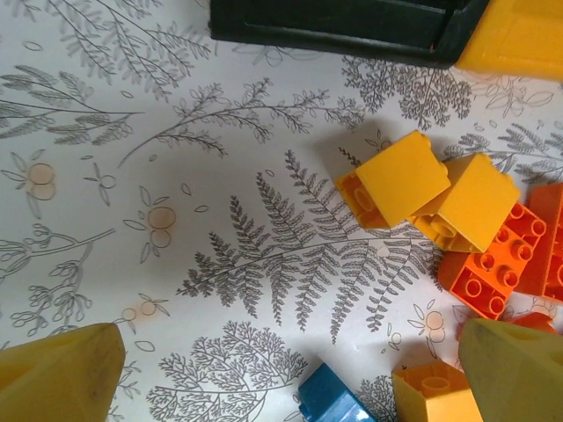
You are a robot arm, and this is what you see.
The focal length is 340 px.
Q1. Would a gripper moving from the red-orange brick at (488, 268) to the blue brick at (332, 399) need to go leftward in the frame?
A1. Yes

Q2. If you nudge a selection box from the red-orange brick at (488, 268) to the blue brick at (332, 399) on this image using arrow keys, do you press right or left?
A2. Left

